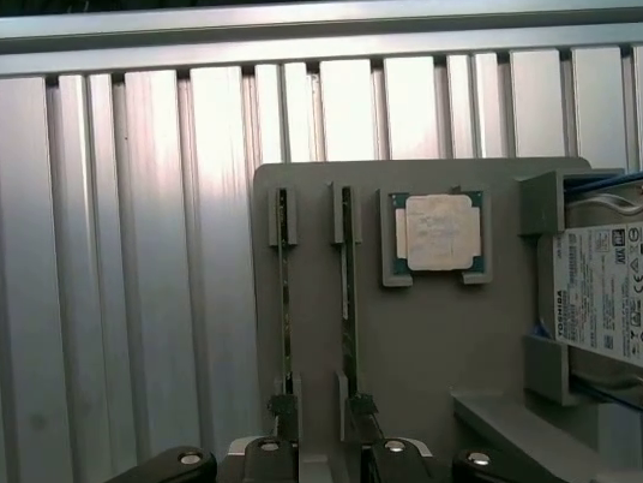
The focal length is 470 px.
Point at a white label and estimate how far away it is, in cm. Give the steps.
Pixel: (606, 264)
Edge pixels: (605, 226), (608, 356)
Apparent span = sqrt((608 - 605)^2 + (356 - 226)^2) = 130 px
True span ≈ 6.1 cm
Depth = focal length * true span / apparent span = 470 * 6.1 / 130 = 22.1 cm
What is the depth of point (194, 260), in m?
0.290
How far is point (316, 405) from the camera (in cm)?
28.1
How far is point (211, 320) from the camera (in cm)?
28.9
